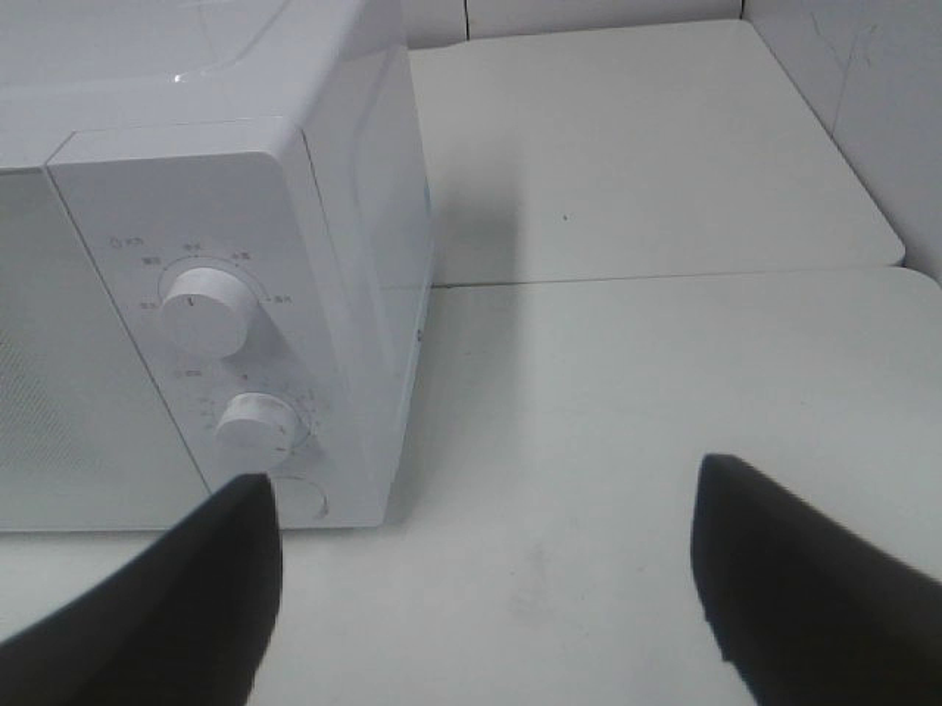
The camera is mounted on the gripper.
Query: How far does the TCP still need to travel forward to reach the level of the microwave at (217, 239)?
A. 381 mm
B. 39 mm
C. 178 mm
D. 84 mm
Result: C
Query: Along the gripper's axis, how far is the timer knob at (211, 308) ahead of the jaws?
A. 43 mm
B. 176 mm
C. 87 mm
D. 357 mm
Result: B
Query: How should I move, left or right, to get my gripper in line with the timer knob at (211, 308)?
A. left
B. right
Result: A
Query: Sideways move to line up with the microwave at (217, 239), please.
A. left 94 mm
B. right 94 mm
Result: A
